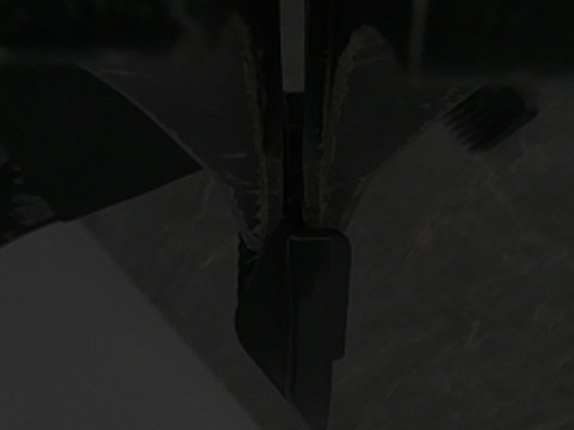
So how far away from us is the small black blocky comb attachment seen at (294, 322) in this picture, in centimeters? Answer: The small black blocky comb attachment seen at (294, 322) sits about 13.2 cm away.
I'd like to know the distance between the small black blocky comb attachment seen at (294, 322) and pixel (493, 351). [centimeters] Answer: Just about 45.1 cm.
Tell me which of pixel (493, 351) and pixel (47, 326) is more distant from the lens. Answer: It would be pixel (47, 326).
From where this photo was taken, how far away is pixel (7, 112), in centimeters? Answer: Close to 16.9 cm.
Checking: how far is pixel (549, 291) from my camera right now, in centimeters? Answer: Pixel (549, 291) sits about 50.4 cm away.
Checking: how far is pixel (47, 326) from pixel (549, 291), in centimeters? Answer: 39.5 cm
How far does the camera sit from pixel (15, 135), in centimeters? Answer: It's roughly 17.3 cm from the lens.
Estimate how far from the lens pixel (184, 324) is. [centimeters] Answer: Roughly 69.3 cm from the viewpoint.
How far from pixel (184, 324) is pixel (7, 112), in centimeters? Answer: 53.6 cm
